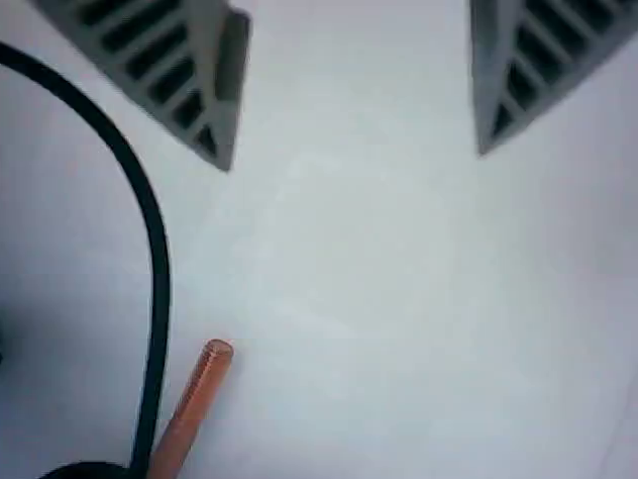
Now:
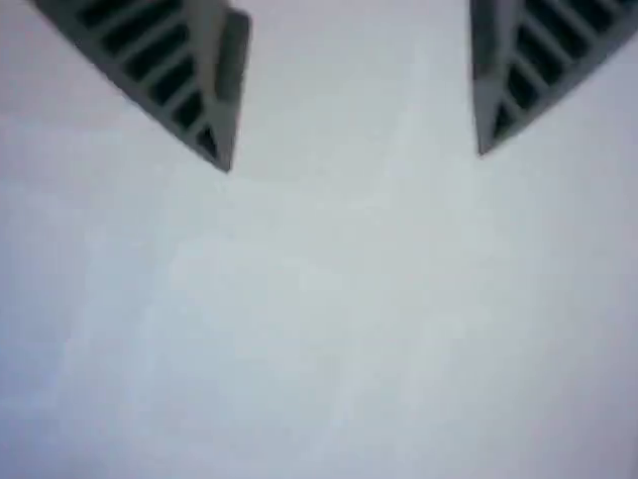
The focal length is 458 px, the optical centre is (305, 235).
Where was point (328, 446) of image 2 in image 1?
out of view
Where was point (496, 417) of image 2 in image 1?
out of view
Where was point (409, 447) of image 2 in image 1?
out of view
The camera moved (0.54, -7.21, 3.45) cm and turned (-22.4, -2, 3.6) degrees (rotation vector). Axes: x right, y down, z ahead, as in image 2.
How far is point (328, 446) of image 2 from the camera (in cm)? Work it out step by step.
In image 1: out of view, so can't triangulate
Depth by eye ≈ 26.0 cm
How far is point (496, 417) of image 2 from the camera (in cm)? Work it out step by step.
In image 1: out of view, so can't triangulate
Depth by eye ≈ 25.8 cm
